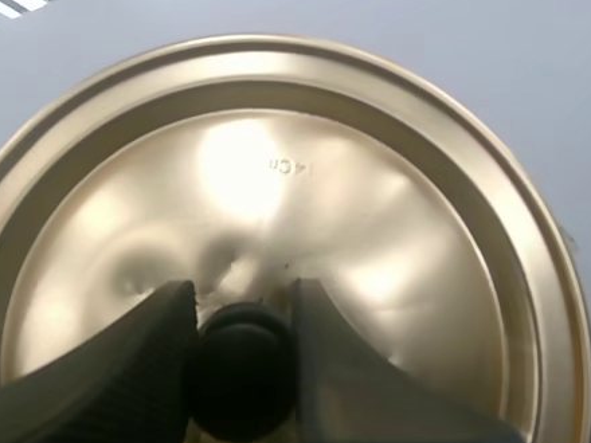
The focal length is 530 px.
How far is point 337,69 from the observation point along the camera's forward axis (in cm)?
14.8

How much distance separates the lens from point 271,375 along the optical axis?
115 mm

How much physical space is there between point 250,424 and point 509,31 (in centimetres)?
34.0

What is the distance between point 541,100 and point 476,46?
6.3cm

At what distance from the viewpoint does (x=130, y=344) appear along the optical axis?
0.306 feet

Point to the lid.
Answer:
(270, 171)

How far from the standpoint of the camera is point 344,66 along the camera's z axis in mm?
148

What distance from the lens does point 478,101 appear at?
36.2 cm

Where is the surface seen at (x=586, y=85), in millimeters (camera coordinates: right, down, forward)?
(213, -100, 370)

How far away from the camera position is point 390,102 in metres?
0.149

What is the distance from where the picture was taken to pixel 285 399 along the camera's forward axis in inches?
4.51

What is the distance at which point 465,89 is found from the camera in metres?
0.360

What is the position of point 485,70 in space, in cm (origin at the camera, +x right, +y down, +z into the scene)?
(13.4, -10.7, 35.9)
